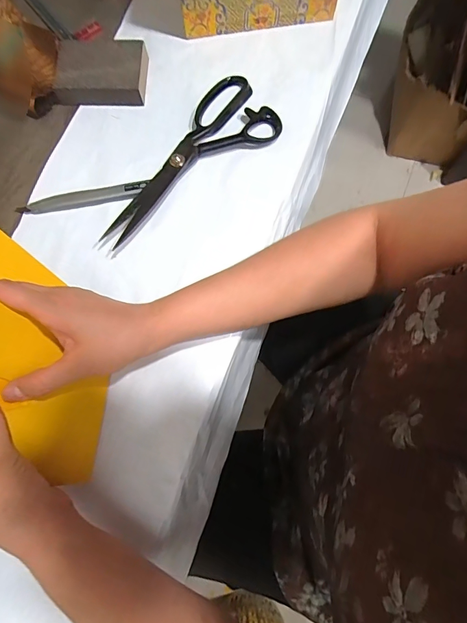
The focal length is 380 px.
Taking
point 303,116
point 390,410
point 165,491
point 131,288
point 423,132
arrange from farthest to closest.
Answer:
point 423,132 > point 303,116 > point 131,288 > point 165,491 > point 390,410

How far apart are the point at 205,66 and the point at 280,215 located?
0.216 metres

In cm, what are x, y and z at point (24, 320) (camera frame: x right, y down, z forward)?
(-16.8, 0.8, 30.5)

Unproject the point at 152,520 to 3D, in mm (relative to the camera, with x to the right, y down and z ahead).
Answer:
(-72, 186, 337)

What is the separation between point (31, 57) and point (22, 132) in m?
0.101

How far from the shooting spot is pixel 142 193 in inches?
16.06

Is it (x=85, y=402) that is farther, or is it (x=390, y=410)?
(x=85, y=402)

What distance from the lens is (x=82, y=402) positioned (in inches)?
13.47

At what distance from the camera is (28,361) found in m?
0.303

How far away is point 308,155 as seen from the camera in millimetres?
439

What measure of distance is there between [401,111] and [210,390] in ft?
3.752

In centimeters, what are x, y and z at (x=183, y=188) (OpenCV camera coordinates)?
(-5.5, -13.4, 41.3)

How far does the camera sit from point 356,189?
3.931 ft

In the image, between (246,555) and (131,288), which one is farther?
(246,555)

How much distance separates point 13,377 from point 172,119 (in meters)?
0.336

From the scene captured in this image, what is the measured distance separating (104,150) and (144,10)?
20.8cm

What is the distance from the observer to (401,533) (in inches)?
8.02

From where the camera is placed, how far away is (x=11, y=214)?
411 millimetres

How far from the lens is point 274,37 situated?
466 mm

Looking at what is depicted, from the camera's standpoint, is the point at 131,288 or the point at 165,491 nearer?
the point at 165,491

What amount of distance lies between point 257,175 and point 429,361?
0.279 metres

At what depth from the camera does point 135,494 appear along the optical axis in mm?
341

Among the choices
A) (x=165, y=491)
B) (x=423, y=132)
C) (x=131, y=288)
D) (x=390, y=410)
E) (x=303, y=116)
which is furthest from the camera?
(x=423, y=132)
